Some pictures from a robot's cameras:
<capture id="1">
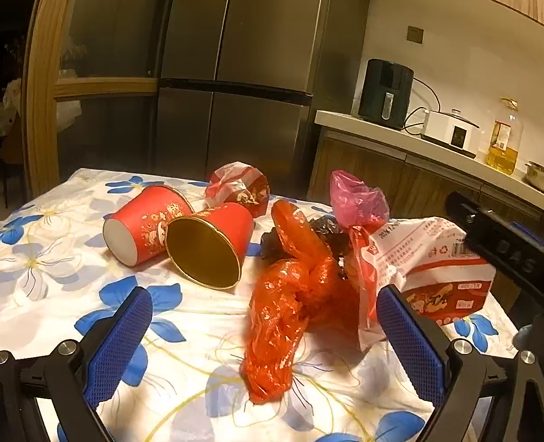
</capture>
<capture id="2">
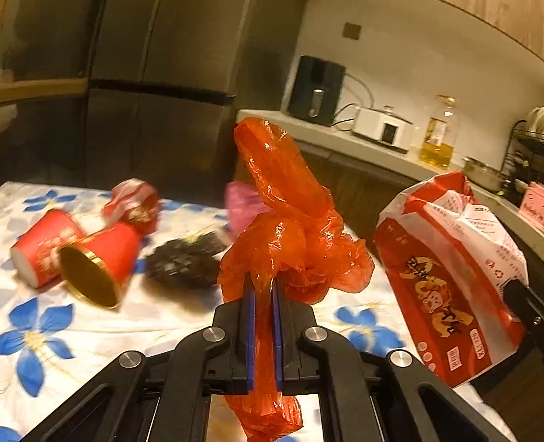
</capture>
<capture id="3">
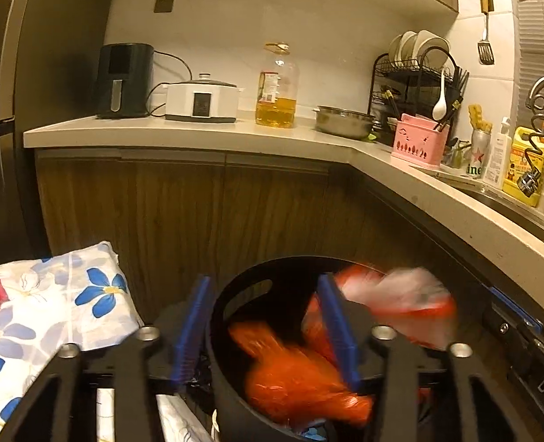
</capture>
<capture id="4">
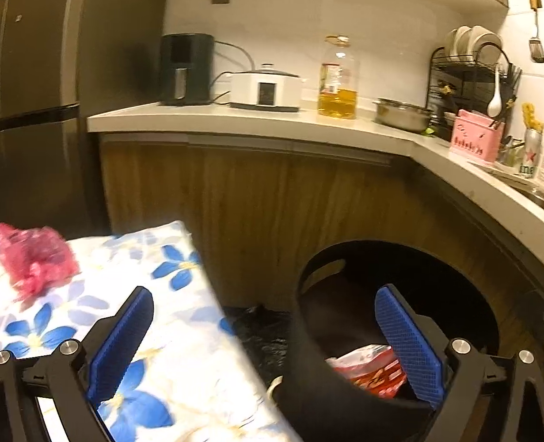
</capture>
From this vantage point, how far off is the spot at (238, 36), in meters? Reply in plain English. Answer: Roughly 1.031m.
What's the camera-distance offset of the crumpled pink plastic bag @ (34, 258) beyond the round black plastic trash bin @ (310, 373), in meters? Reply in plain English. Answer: Roughly 0.054m farther from the camera.
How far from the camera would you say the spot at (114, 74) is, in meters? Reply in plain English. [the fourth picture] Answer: It's about 0.751m away.
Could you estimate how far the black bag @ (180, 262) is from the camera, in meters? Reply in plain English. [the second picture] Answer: Roughly 0.264m from the viewpoint.
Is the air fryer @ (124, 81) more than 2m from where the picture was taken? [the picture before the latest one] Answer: no
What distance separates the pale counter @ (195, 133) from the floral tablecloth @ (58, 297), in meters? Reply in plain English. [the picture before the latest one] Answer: 0.505m
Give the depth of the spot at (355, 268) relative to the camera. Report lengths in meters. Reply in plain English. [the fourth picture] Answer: I'd say 0.339m.
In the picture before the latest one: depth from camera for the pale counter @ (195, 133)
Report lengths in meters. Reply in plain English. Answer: Estimated at 0.648m.
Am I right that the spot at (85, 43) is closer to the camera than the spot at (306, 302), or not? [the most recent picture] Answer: no
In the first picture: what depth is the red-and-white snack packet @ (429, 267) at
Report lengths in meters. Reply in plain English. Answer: Looks like 0.196m.
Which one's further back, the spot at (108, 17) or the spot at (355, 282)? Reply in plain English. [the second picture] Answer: The spot at (108, 17) is further.
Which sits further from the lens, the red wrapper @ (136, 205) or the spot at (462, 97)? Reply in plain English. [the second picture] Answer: The spot at (462, 97) is farther.
